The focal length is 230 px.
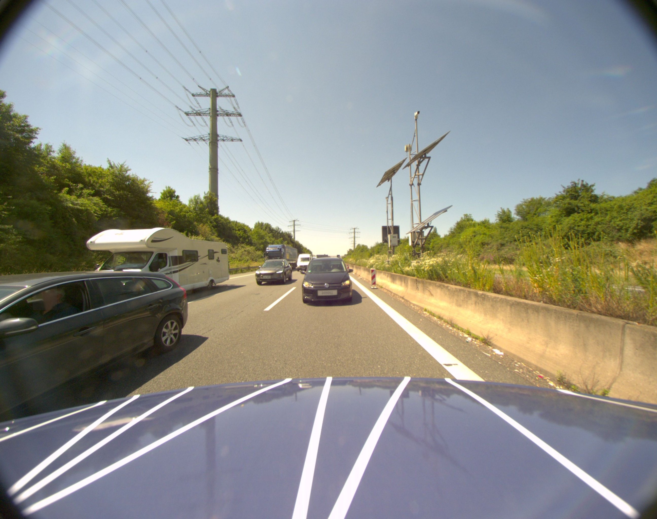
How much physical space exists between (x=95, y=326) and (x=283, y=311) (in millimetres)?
4970

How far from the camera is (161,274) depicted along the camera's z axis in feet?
31.2

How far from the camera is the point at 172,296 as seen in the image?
14.6 feet

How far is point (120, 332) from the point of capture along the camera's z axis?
10.1 ft

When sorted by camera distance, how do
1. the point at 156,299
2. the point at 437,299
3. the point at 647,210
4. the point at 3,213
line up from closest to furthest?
the point at 156,299, the point at 437,299, the point at 3,213, the point at 647,210

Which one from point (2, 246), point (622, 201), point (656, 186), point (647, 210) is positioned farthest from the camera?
point (656, 186)

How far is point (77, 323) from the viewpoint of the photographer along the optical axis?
2.87 metres

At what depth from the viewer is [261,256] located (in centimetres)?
5606

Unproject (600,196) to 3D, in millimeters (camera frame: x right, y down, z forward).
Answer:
(30827, -7499, 26282)

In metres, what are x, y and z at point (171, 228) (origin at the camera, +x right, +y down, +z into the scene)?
(-23.03, -4.91, 33.53)

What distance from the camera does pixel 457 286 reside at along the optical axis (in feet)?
17.7

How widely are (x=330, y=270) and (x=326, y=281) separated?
3.73m

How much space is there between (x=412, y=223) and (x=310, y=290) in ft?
17.8

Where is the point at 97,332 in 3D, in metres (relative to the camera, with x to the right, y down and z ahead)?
(-2.82, 0.86, 2.81)

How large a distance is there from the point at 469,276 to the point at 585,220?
3088cm

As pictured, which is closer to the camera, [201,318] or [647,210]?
[201,318]

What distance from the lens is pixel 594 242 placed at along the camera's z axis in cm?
2381

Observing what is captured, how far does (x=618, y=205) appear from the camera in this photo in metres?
22.5

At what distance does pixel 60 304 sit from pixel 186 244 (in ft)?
29.1

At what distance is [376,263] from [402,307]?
299 inches

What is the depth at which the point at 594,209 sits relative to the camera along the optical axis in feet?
81.8

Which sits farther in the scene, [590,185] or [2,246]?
[590,185]
